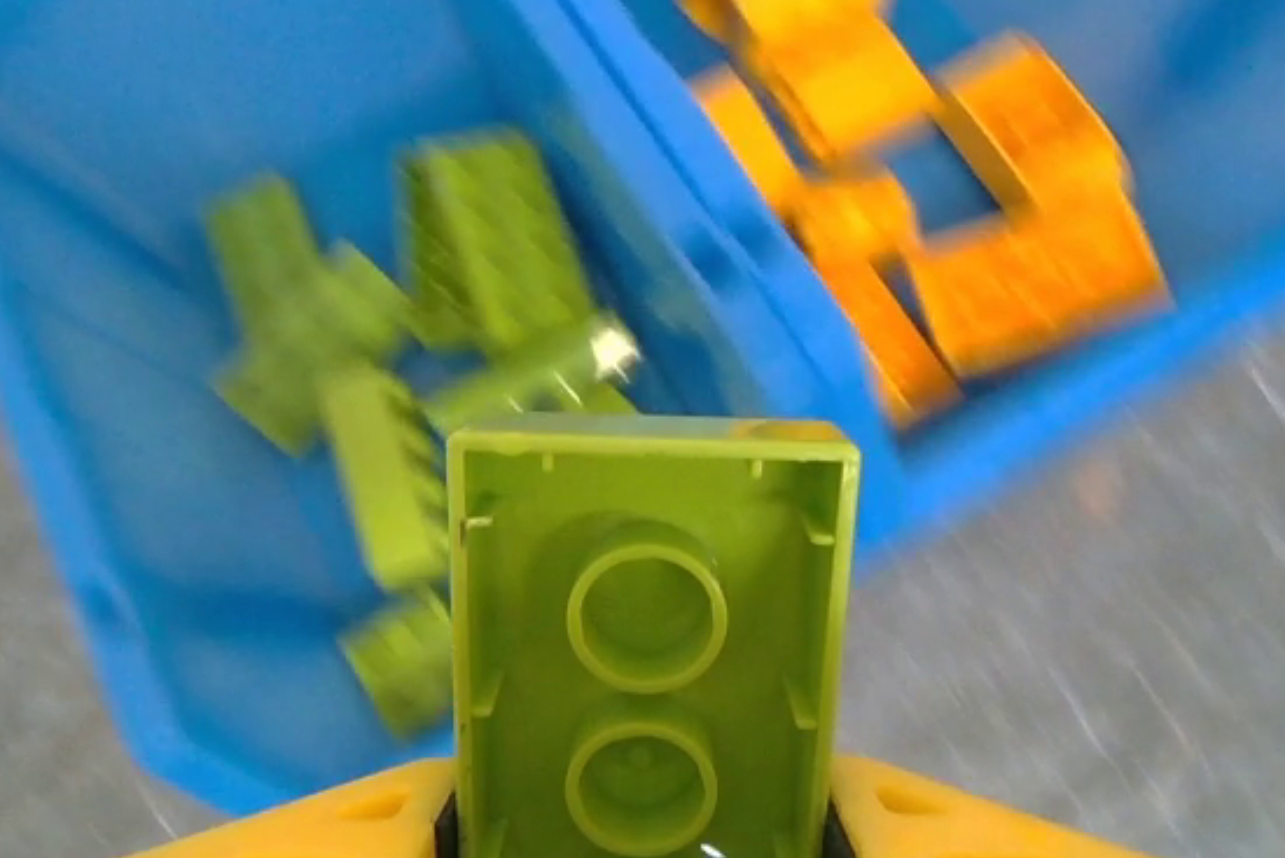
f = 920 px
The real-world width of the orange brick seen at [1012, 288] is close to 1.5 in.
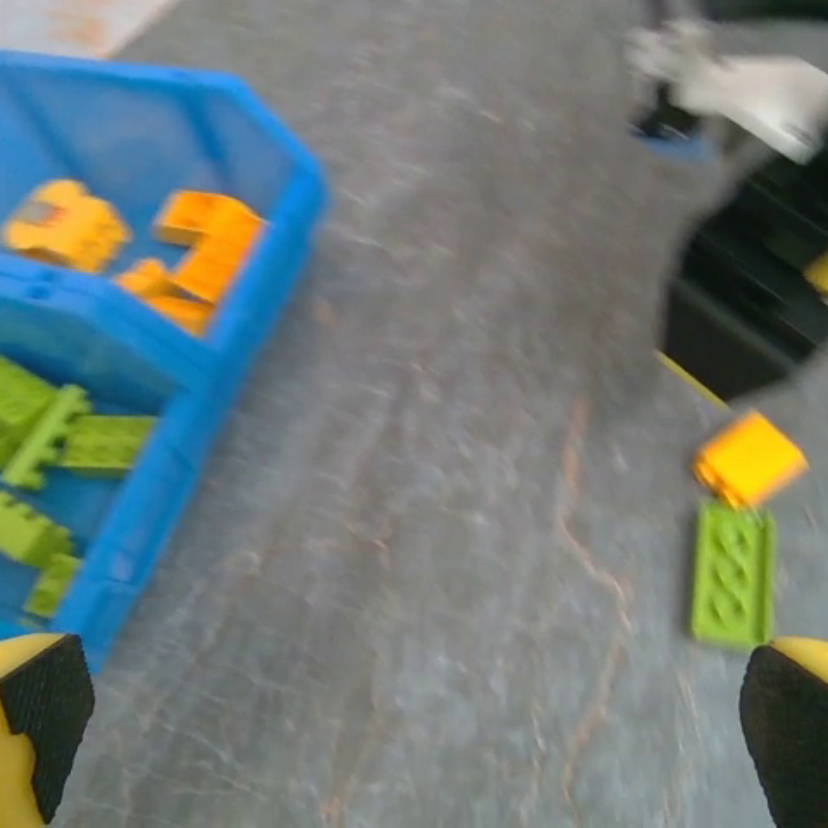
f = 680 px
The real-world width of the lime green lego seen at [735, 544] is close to 1.3 in.
